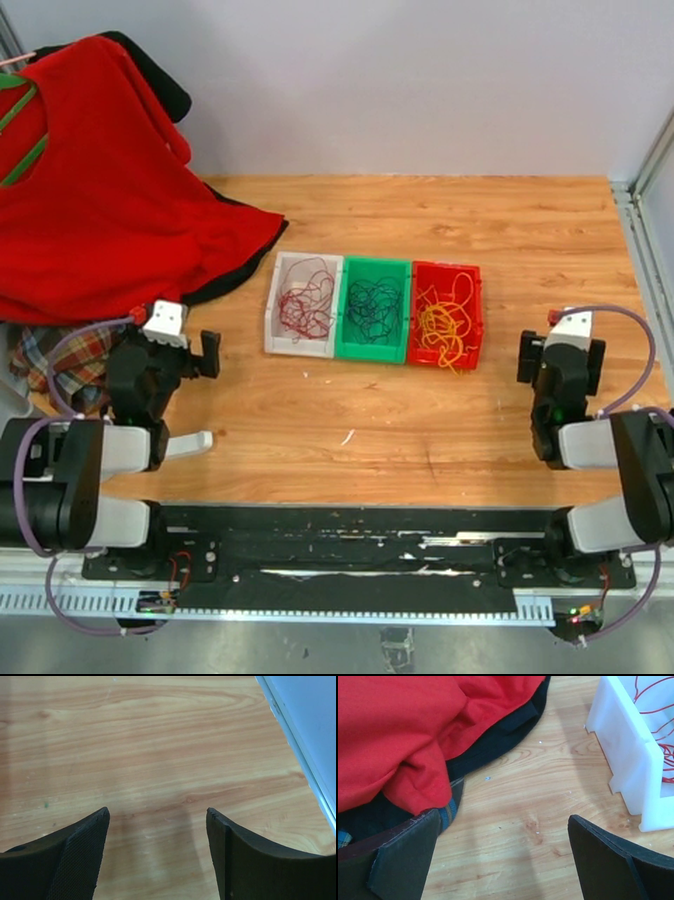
fingertips to the white bin at <634, 750>: 0.13 m
